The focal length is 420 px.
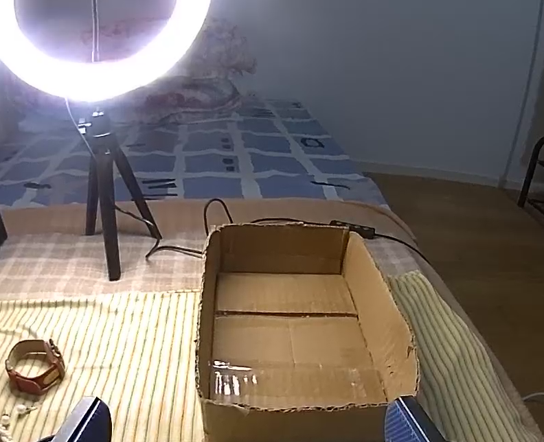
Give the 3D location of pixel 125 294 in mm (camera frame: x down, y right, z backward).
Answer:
(80, -164, -449)

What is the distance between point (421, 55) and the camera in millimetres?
1707

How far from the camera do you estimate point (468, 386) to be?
36.3 centimetres

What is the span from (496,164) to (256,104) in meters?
1.279

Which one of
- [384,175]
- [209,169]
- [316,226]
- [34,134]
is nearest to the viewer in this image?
[316,226]

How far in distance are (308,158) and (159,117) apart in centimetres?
49.2

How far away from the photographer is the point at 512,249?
1.399 m

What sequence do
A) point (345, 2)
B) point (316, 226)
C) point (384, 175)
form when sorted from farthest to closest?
point (384, 175), point (345, 2), point (316, 226)

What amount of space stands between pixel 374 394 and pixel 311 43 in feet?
5.217

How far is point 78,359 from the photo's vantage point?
1.194 feet

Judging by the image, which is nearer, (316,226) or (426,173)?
(316,226)

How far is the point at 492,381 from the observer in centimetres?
36.9

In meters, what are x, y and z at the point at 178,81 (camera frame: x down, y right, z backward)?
(-0.416, -0.264, -1.175)

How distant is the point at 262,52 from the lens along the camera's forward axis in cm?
165.1

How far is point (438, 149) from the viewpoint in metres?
1.917

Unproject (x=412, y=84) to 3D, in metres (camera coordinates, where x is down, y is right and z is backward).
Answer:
(-0.627, 0.627, -1.765)

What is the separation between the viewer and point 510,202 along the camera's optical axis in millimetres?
1824

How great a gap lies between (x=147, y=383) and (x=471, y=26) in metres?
1.962

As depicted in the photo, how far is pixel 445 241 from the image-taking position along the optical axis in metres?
1.398

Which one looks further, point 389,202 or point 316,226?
point 389,202

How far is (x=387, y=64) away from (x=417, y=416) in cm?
184.3

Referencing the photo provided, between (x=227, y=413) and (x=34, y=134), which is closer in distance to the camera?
(x=227, y=413)

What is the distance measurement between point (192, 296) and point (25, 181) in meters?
0.569
